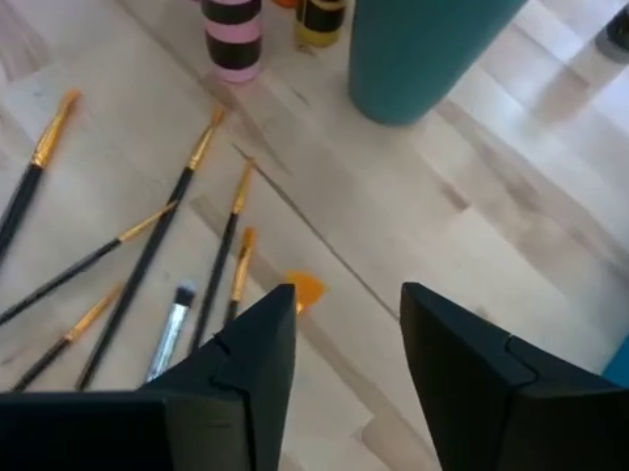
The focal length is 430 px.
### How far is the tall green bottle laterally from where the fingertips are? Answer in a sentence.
Compared with the fingertips, the tall green bottle sits off to the side by 3.5 centimetres to the right.

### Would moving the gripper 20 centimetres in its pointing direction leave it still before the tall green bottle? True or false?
False

